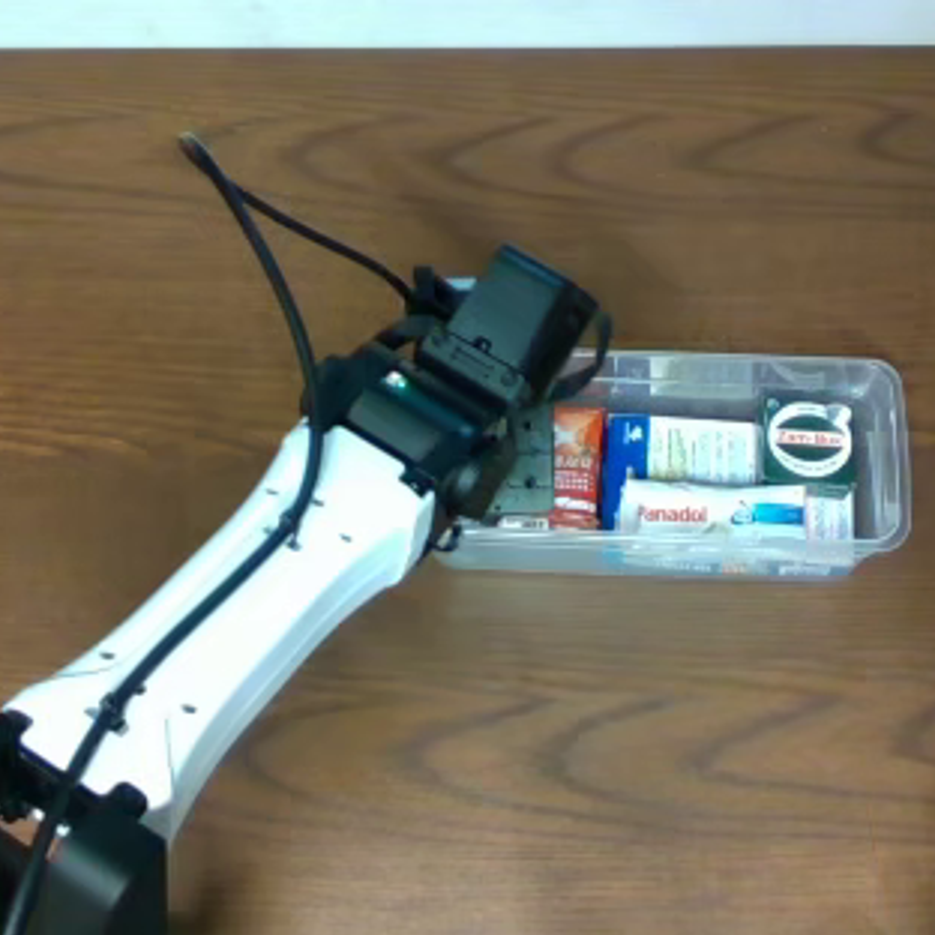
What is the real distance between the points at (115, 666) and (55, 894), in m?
0.077
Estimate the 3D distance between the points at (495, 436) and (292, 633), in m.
0.136
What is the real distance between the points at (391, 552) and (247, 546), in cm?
6.3
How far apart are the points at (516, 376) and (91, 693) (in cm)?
24.5
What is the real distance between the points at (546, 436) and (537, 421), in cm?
0.9
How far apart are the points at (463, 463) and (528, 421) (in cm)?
18.5
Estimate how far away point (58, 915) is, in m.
0.424
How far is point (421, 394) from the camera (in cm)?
56.2
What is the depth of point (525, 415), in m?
0.734
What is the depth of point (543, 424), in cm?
73.3
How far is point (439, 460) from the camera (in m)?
0.542
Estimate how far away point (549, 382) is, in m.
0.641
